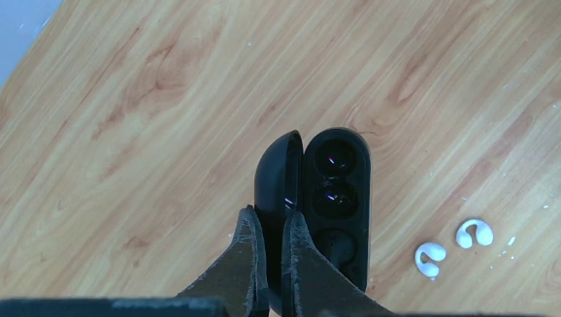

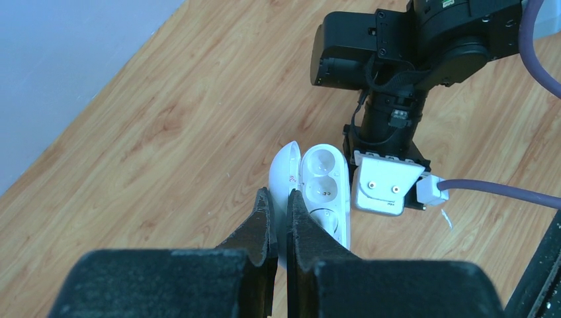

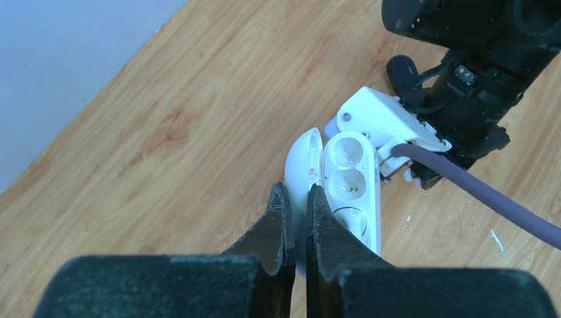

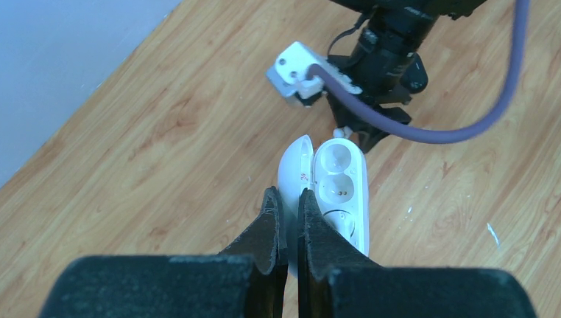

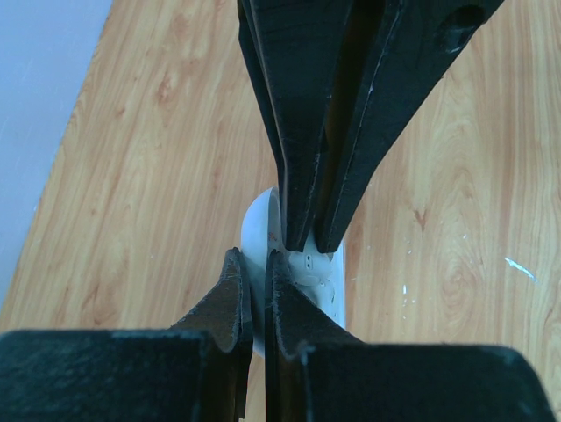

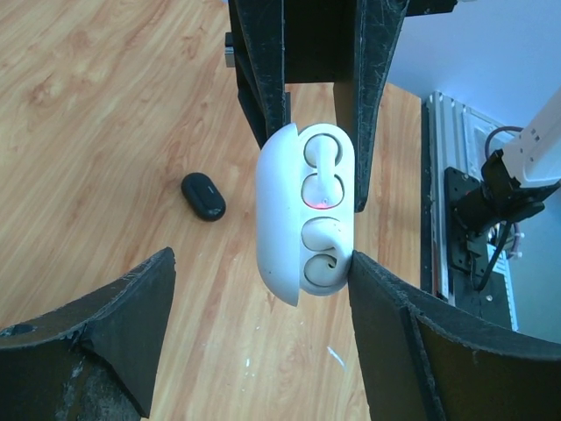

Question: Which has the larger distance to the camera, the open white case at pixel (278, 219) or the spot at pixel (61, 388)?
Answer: the open white case at pixel (278, 219)

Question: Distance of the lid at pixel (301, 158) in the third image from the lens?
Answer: 0.141 metres

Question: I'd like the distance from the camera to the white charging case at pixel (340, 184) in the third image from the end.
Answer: 0.141 metres

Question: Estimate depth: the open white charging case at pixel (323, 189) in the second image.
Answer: 0.146 metres

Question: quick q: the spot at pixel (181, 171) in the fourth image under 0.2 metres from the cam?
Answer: no

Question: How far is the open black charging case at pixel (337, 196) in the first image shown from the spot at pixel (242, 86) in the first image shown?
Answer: 0.274 metres

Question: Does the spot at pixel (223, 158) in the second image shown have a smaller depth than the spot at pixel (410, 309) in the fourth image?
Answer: no

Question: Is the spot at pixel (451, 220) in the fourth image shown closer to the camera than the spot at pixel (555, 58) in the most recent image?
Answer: yes

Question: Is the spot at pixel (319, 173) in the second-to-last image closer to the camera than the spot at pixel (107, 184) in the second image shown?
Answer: yes

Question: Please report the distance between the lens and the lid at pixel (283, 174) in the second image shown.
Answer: 0.137 metres

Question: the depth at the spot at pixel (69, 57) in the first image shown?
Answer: 0.448 metres

